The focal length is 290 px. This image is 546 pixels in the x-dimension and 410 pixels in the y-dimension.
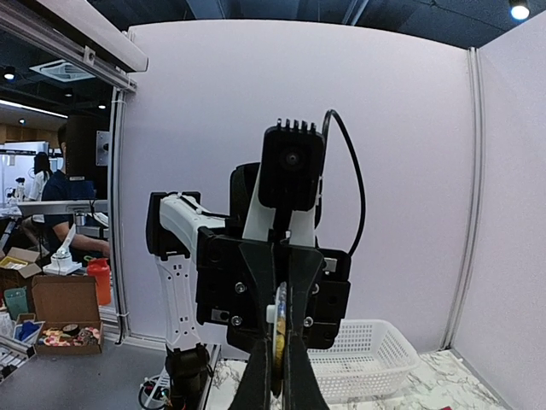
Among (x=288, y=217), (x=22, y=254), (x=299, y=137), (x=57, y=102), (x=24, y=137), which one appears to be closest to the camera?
(x=299, y=137)

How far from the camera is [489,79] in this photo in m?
0.640

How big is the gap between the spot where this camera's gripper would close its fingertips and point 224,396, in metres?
0.622

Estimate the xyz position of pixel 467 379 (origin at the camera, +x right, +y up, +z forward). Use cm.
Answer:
(53.5, -46.9, 55.7)

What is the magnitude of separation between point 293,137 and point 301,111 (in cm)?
58.1

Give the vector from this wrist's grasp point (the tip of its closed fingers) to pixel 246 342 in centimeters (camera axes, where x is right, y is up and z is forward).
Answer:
(-1.2, -2.4, 5.4)

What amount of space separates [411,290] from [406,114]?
19.84 inches

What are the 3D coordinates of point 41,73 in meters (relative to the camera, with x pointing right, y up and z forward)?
(-3.635, 2.086, 3.471)

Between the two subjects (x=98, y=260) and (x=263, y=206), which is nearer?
(x=263, y=206)

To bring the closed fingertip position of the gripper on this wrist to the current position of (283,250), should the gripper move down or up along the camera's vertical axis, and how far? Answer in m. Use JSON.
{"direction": "up", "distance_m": 0.023}

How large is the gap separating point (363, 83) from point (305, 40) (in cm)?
19.1

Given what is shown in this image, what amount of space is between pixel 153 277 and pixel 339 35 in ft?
2.748

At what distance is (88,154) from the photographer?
804mm

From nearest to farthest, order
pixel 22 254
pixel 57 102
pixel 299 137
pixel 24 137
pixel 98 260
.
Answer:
pixel 299 137 < pixel 98 260 < pixel 22 254 < pixel 24 137 < pixel 57 102

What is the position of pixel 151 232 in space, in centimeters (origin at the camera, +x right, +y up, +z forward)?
(-20.6, -5.3, 50.0)

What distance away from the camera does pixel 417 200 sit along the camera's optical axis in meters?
0.742

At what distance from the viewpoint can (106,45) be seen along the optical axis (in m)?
0.464

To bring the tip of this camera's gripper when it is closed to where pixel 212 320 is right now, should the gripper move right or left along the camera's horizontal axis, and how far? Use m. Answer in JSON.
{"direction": "left", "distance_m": 0.037}

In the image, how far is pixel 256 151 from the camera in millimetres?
727

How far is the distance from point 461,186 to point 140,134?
3.030 ft

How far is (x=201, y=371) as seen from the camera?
0.583 metres

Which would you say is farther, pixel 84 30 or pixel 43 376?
pixel 43 376

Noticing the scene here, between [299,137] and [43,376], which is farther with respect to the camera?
[43,376]

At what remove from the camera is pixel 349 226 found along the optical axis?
74.9cm

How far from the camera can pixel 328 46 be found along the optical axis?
0.694 m

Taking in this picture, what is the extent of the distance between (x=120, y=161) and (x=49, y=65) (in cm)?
408.0

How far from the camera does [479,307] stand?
66.5 centimetres
